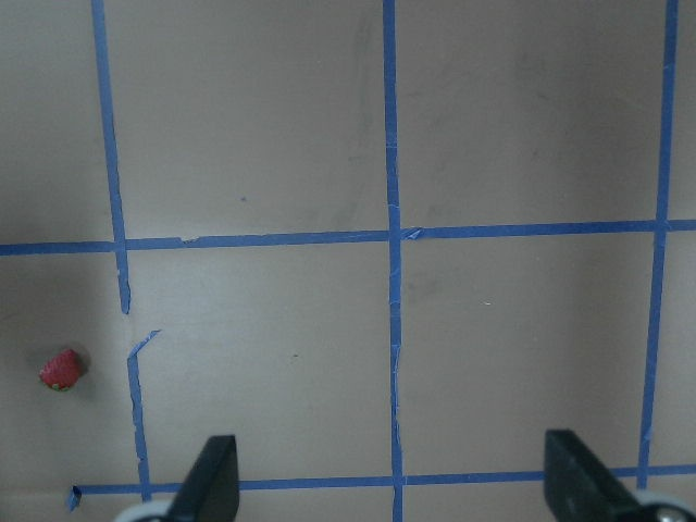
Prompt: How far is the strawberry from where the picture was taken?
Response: 442 millimetres

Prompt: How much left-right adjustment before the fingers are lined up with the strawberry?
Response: left by 268 millimetres

